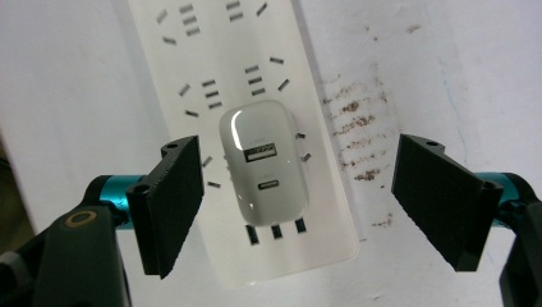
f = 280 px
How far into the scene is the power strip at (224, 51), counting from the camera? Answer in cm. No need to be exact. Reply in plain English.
The camera is separated from the power strip at (224, 51) by 15 cm.
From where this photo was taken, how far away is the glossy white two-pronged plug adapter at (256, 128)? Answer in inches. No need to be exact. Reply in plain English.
The range from the camera to the glossy white two-pronged plug adapter at (256, 128) is 5 in.
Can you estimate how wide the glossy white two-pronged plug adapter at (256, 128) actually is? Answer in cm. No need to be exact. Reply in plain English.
Side to side, the width of the glossy white two-pronged plug adapter at (256, 128) is about 4 cm.
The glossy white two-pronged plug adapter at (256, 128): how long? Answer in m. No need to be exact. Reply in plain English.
Judging from the image, the glossy white two-pronged plug adapter at (256, 128) is about 0.06 m long.
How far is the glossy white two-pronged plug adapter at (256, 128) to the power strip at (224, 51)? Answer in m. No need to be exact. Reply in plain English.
distance from the glossy white two-pronged plug adapter at (256, 128) to the power strip at (224, 51) is roughly 0.05 m
